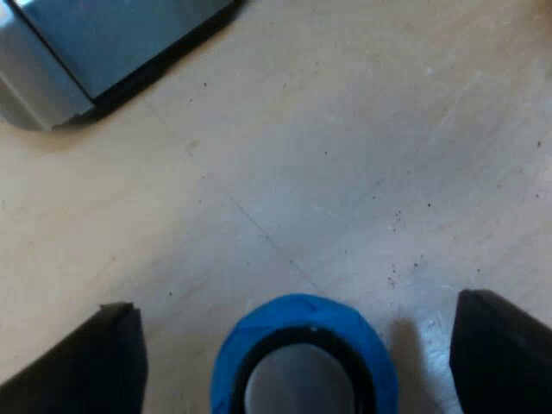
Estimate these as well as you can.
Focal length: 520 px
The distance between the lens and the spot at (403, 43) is 18.6 cm.
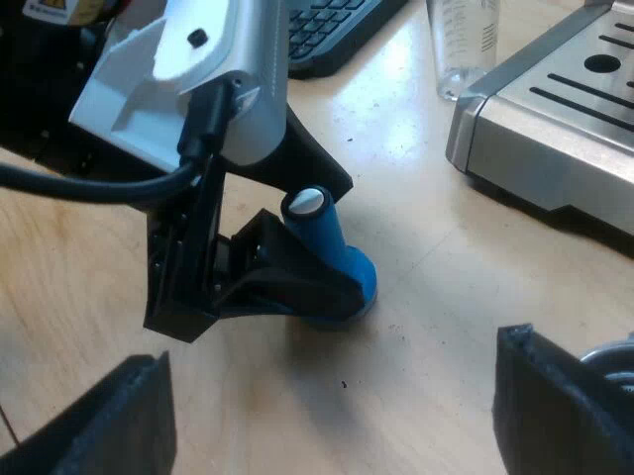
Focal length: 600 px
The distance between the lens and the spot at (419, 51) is 48.6 cm.
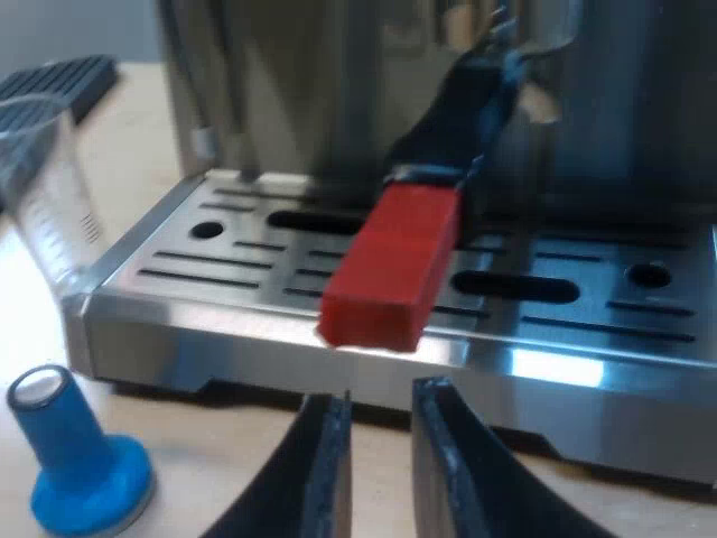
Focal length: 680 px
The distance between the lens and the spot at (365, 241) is 16.4 cm.
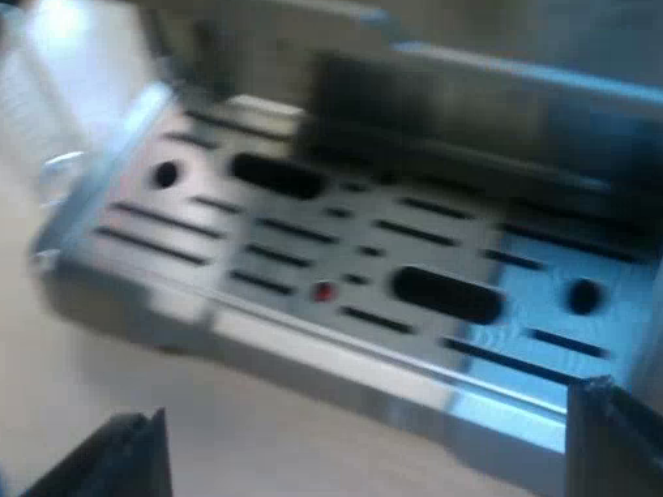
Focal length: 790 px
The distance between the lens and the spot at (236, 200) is 40.8 cm.
